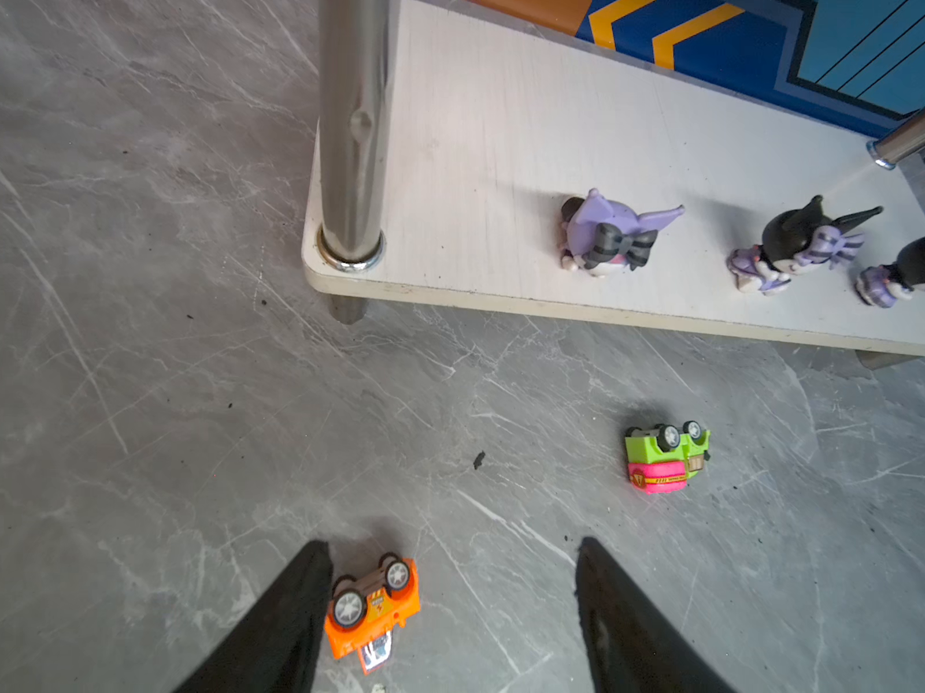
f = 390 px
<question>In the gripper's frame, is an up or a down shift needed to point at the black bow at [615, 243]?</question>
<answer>Up.</answer>
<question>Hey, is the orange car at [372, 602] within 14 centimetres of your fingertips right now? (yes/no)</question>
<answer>Yes.</answer>
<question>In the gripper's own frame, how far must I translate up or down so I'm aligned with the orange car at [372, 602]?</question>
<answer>8 centimetres down.</answer>
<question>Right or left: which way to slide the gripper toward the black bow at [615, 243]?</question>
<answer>Right.</answer>
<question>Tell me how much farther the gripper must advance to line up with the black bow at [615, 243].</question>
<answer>11 centimetres.</answer>
